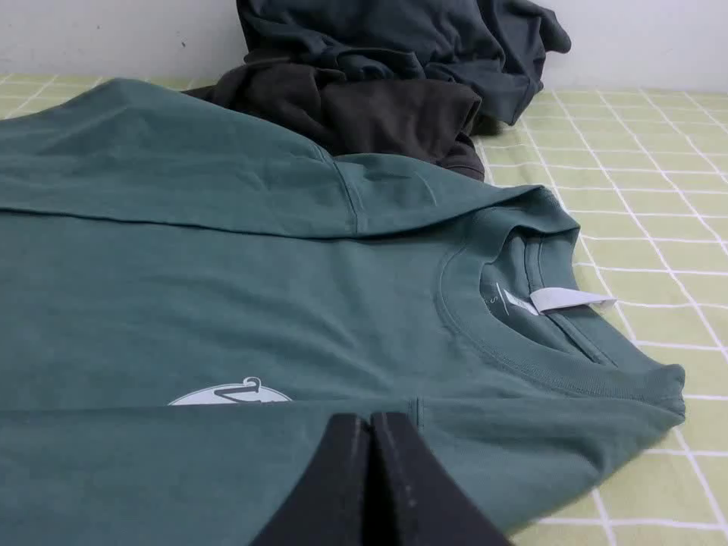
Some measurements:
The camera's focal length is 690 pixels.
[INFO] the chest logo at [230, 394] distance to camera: 13.1 inches
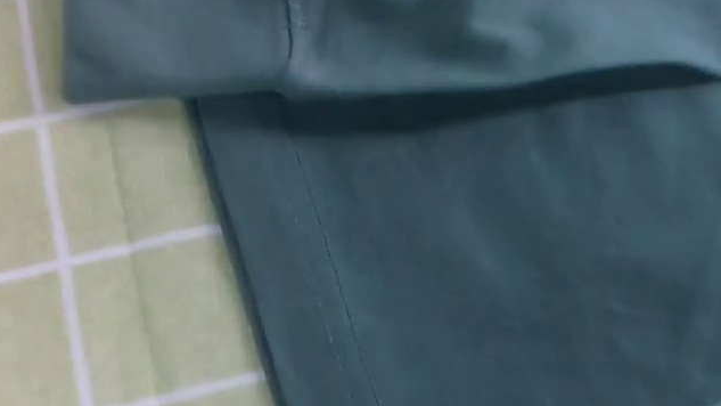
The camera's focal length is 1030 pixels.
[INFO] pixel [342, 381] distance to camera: 10.1 inches
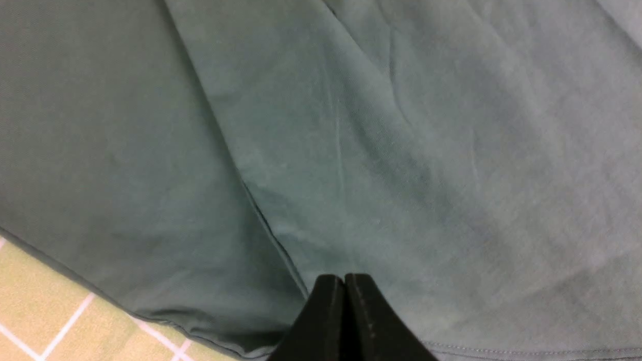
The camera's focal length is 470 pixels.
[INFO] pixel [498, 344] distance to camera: 8.1 inches
